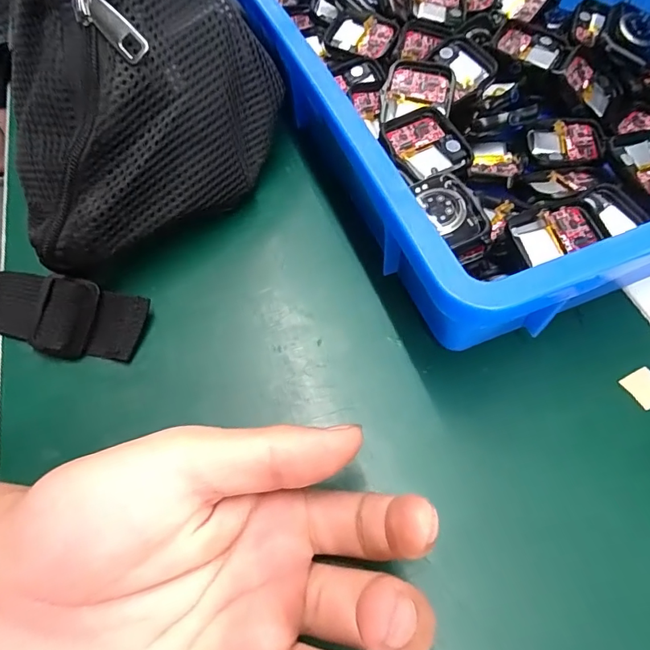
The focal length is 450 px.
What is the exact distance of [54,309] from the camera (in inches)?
8.71

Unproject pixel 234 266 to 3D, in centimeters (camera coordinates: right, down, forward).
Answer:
(-5.0, -3.2, 24.8)

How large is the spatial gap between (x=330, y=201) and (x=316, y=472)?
0.174m

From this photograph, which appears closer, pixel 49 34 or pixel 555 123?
pixel 49 34

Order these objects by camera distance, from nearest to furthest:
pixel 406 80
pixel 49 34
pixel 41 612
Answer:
pixel 41 612 < pixel 49 34 < pixel 406 80

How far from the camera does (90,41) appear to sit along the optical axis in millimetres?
204

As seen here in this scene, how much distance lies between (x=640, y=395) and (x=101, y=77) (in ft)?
0.902

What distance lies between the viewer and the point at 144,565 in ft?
0.436

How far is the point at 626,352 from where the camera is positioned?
20.5 centimetres

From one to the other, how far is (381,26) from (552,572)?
0.317 m

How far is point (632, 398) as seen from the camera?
0.642 ft

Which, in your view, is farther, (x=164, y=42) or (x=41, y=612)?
(x=164, y=42)

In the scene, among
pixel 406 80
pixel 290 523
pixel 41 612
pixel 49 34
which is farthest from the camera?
pixel 406 80

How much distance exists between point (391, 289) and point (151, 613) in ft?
0.545

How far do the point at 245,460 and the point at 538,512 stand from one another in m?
0.116

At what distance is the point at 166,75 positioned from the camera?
0.216m

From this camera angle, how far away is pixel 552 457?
0.186 metres

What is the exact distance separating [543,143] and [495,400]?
162 millimetres

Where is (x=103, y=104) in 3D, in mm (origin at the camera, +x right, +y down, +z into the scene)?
(-100, -99, 205)

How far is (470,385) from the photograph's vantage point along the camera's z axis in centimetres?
20.2

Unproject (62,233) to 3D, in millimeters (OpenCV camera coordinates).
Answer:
(-122, -43, 211)

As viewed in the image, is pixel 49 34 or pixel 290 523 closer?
pixel 290 523

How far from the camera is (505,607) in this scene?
16.0 centimetres
